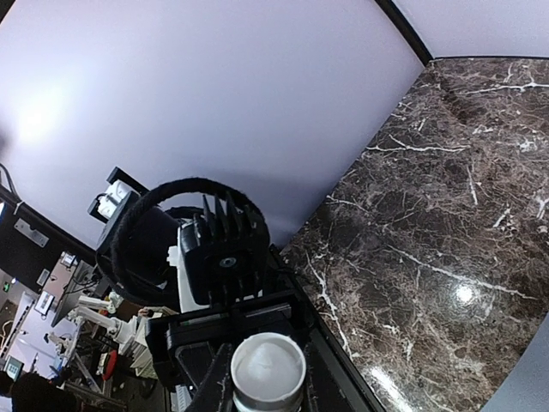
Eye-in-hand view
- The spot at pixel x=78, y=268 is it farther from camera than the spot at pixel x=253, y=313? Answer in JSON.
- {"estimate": true}
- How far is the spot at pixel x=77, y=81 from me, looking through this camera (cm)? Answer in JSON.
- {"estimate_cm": 51.5}
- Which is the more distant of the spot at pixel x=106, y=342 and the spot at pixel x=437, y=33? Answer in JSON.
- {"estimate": "spot at pixel x=106, y=342"}
